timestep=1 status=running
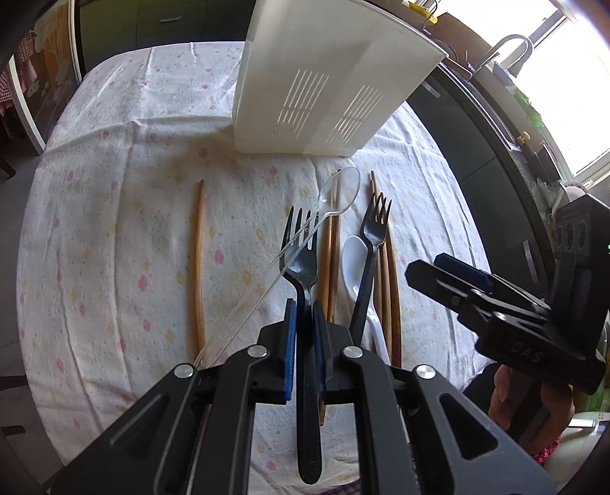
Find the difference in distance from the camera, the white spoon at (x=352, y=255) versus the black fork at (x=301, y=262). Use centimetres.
4.6
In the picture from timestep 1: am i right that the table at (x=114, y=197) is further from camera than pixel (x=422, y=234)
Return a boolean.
False
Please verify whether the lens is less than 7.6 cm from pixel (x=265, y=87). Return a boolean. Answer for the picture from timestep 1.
False
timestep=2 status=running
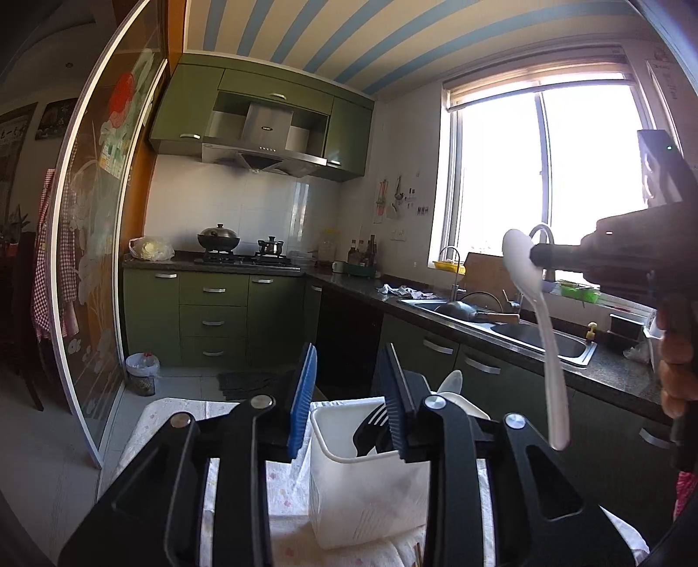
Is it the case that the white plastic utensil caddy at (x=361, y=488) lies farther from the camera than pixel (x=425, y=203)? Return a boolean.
False
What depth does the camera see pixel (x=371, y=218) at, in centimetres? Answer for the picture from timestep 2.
213.7
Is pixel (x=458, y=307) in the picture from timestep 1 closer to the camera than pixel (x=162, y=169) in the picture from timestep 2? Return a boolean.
True
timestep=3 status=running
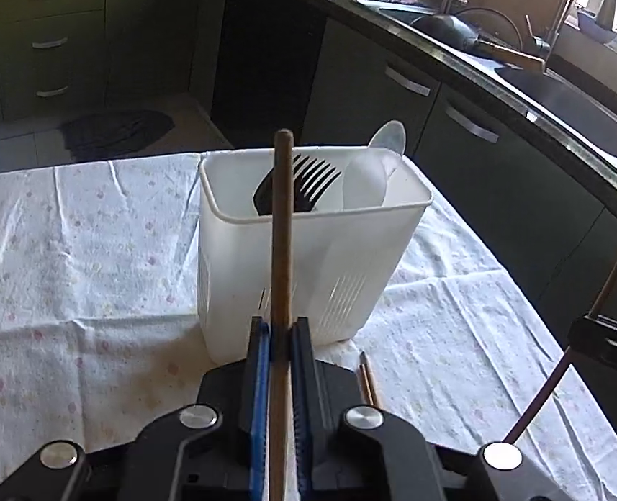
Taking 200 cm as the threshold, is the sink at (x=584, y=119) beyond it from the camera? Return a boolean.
False
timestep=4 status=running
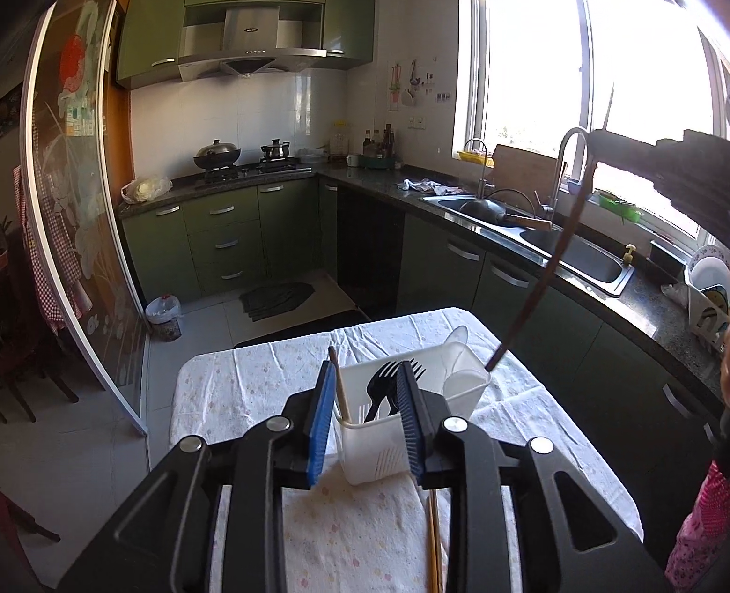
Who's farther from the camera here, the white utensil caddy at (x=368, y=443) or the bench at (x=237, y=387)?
bench
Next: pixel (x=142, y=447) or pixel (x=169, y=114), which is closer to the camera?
pixel (x=142, y=447)
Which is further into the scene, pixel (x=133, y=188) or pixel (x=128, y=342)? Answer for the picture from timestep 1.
pixel (x=133, y=188)
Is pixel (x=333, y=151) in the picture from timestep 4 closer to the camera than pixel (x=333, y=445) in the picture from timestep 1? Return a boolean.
False
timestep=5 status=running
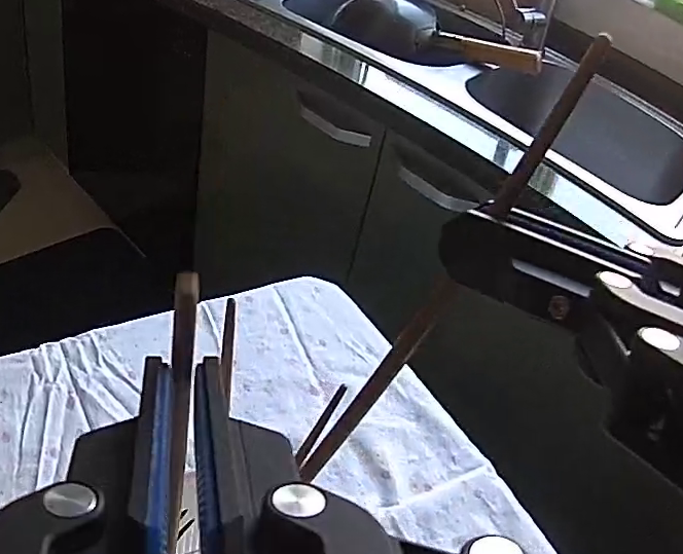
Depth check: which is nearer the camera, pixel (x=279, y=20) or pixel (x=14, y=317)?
pixel (x=279, y=20)
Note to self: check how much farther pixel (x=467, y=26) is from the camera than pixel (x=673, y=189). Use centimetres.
19.1
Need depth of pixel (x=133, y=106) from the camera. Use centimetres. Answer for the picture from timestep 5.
129.2
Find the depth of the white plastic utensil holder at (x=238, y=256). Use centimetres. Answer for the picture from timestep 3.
24.7
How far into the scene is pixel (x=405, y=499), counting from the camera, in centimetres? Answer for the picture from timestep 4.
27.1
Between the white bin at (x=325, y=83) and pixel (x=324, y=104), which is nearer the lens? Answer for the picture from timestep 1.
white bin at (x=325, y=83)
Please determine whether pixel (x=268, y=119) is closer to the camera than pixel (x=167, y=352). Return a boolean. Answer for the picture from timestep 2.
False
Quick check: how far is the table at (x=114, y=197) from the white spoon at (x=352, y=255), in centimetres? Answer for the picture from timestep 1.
20.7
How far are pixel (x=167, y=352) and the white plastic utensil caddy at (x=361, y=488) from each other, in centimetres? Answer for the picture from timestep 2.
182.1
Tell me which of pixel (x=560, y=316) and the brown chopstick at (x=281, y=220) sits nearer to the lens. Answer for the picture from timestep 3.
brown chopstick at (x=281, y=220)
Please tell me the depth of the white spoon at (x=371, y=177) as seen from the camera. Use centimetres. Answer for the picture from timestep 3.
31.3
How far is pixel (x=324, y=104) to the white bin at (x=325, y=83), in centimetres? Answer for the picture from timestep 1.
2.1
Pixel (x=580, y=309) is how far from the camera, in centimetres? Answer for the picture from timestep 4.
55.6
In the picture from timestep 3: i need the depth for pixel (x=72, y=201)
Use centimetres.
42.6
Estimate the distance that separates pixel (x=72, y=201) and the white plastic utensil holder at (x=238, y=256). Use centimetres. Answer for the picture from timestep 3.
28.4
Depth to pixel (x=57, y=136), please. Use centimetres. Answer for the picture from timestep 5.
168.9
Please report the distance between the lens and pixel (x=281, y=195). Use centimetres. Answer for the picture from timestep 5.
104.8
